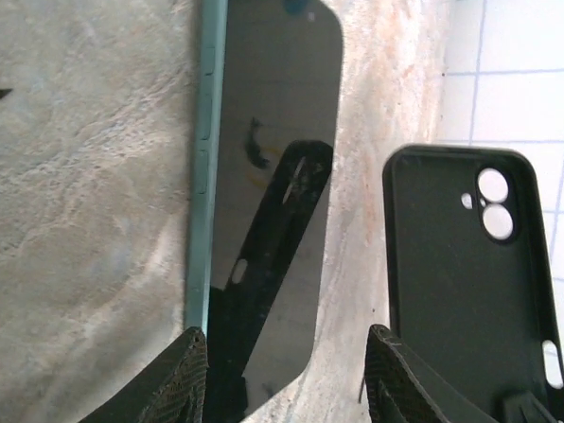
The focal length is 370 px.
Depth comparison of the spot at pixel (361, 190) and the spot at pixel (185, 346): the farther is the spot at pixel (361, 190).
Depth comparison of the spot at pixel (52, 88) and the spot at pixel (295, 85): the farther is the spot at pixel (295, 85).
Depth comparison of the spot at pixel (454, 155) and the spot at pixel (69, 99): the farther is the spot at pixel (454, 155).
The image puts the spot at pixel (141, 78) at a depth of 9cm.
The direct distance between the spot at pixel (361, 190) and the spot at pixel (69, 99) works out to 16cm.
